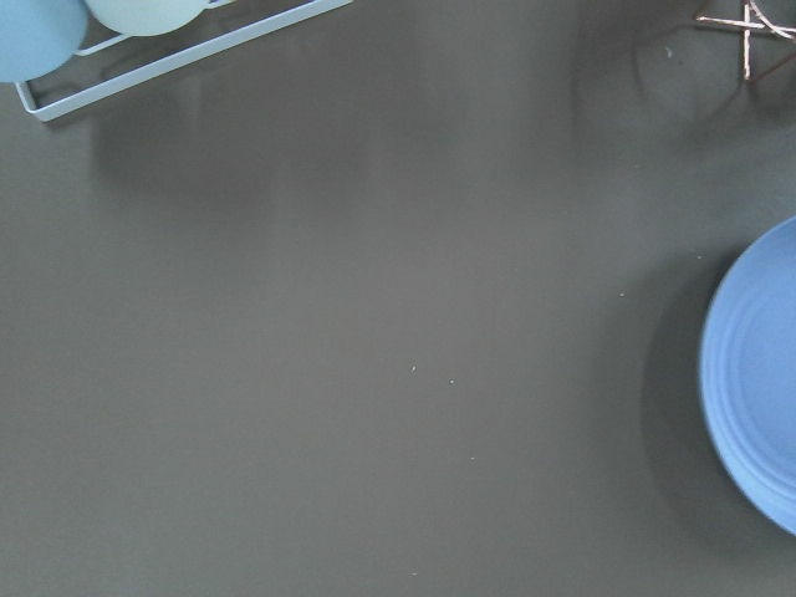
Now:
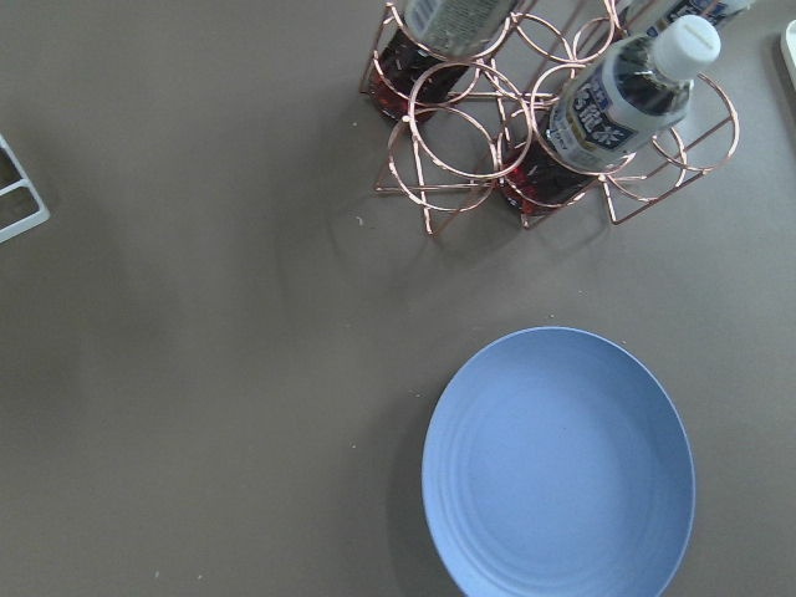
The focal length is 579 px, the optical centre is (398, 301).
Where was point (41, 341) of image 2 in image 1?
[335, 123]
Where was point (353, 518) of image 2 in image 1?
[609, 365]
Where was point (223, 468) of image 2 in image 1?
[488, 284]
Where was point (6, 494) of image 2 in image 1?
[289, 262]
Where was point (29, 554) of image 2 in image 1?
[302, 321]
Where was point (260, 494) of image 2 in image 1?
[520, 318]
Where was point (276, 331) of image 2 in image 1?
[561, 157]
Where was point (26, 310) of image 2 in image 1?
[324, 89]
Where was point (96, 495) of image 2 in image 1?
[367, 282]
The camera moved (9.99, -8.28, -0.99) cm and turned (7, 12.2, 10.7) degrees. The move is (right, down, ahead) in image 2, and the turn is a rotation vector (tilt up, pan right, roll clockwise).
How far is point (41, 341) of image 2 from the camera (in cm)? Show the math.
Match in image 1: (335, 123)
Lens distortion: small
Corrected for the turn = (335, 123) rotated by (-7, -12.2, -10.7) degrees = (183, 217)
Parallax in x = 183 - 41 = 142 px
Pixels from centre = 183 - 398 = -215 px
Depth = (focal length * move right - pixels from centre * move ahead) / parallax = (579 * 9.99 - (-215) * (-0.99)) / 142 = (5784.21 - 212.85) / 142 = 5571.36 / 142 = 39.2 cm
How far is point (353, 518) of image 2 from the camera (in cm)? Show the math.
Match in image 1: (609, 365)
Lens distortion: small
Corrected for the turn = (609, 365) rotated by (-7, -12.2, -10.7) degrees = (495, 404)
Parallax in x = 495 - 353 = 142 px
Pixels from centre = 495 - 398 = 97 px
Depth = (focal length * move right - pixels from centre * move ahead) / parallax = (579 * 9.99 - 97 * (-0.99)) / 142 = (5784.21 - (-96.03)) / 142 = 5880.24 / 142 = 41.4 cm
